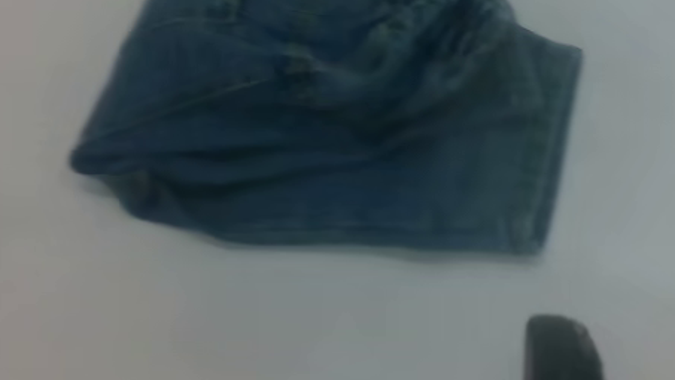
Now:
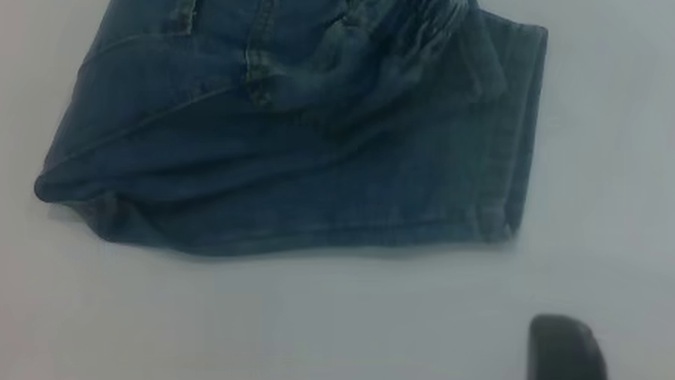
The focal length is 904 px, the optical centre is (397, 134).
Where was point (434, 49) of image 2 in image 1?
[477, 59]
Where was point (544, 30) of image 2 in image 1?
[579, 51]
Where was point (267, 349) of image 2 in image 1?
[288, 340]
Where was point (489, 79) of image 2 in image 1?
[524, 93]
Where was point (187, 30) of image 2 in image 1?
[230, 18]
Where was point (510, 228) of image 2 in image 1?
[537, 243]
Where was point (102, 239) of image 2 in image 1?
[131, 215]
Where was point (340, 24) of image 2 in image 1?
[384, 26]
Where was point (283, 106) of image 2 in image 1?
[324, 101]
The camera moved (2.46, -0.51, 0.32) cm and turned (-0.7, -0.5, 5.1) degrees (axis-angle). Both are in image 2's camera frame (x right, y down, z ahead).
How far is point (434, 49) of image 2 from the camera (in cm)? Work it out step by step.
In image 1: (477, 59)
Lens distortion: small
Without the rotation = (477, 59) rotated by (0.7, 0.5, -5.1) degrees = (478, 41)
Parallax in x = 478 − 434 = 44 px
Pixels from centre = 478 − 397 = 81 px
Depth = (focal length × move right − pixels from centre × move ahead) / parallax = (904 × 2.46 − 81 × 0.32) / 44 = (2223.84 − 25.92) / 44 = 2197.92 / 44 = 50.0 cm
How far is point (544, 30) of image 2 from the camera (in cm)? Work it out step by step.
In image 1: (579, 51)
Lens distortion: small
Without the rotation = (579, 51) rotated by (0.7, 0.5, -5.1) degrees = (579, 23)
Parallax in x = 579 − 544 = 35 px
Pixels from centre = 579 − 397 = 182 px
Depth = (focal length × move right − pixels from centre × move ahead) / parallax = (904 × 2.46 − 182 × 0.32) / 35 = (2223.84 − 58.24) / 35 = 2165.6 / 35 = 61.9 cm
